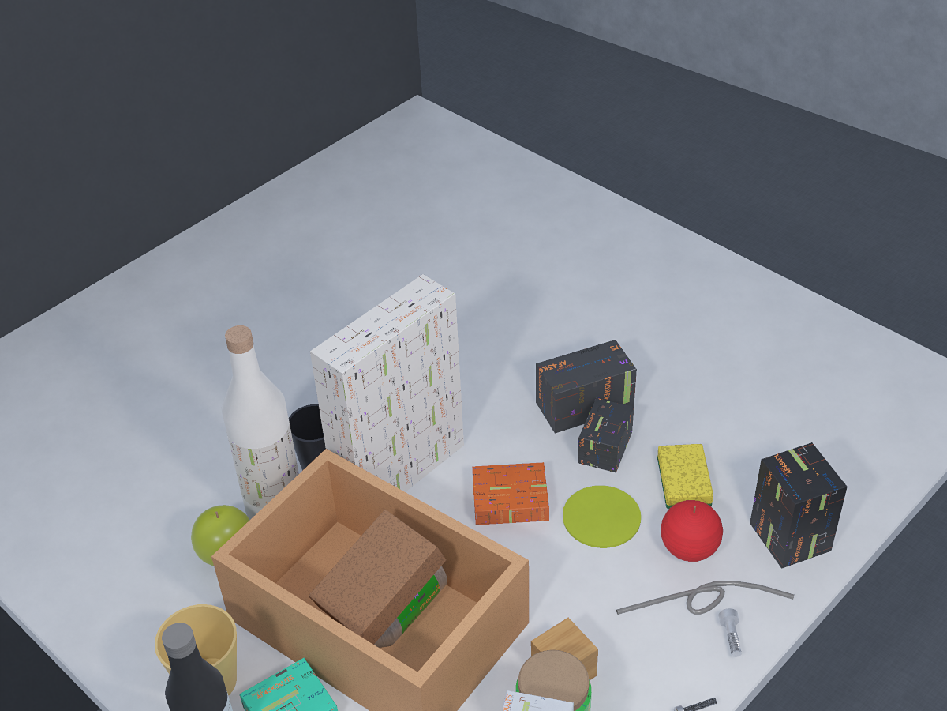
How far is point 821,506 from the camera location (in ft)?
5.000

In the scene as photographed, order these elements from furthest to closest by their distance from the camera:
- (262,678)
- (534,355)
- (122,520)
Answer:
(534,355), (122,520), (262,678)

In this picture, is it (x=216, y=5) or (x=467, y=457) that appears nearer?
(x=467, y=457)

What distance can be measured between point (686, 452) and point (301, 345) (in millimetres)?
589

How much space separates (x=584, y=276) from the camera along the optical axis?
1996 millimetres

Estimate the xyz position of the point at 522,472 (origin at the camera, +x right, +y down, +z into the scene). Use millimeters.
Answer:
(63, 151, 1673)

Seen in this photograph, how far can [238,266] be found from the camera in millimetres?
2043

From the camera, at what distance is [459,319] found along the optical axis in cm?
193.4

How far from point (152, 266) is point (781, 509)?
1.061m

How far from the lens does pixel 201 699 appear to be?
1.304 m

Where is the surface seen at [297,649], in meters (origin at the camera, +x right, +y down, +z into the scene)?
(-0.202, 0.336, 1.484)

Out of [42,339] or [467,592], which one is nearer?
[467,592]

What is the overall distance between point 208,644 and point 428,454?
1.228 feet

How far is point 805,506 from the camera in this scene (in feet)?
4.958

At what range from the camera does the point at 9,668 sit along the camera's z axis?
2.289 metres

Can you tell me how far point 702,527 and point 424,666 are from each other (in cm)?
39.6

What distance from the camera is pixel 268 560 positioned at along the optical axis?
1.555m
